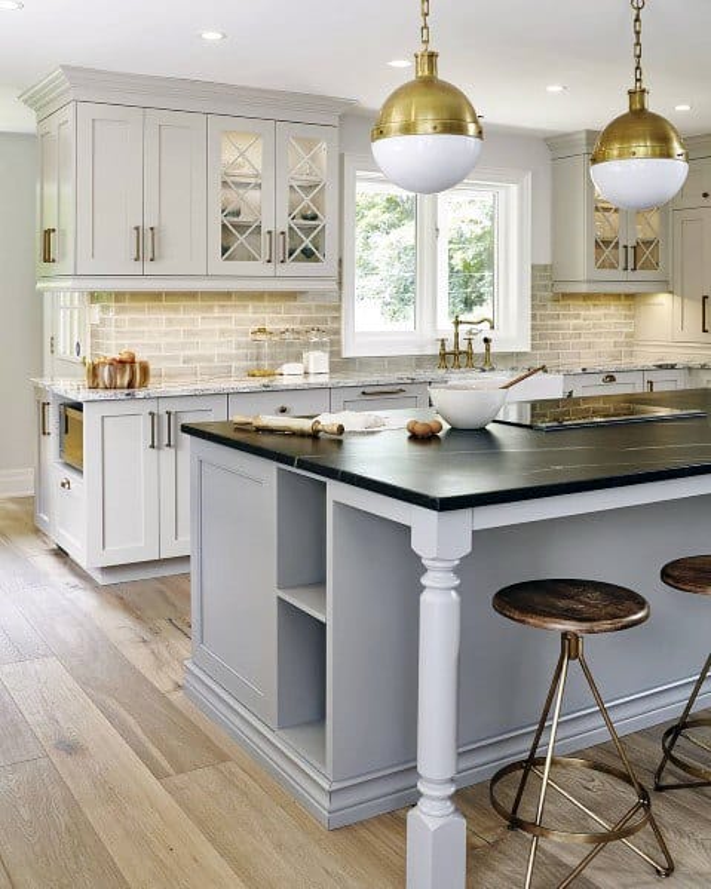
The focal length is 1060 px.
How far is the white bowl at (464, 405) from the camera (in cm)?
334.6
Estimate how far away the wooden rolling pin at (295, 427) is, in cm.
324.8
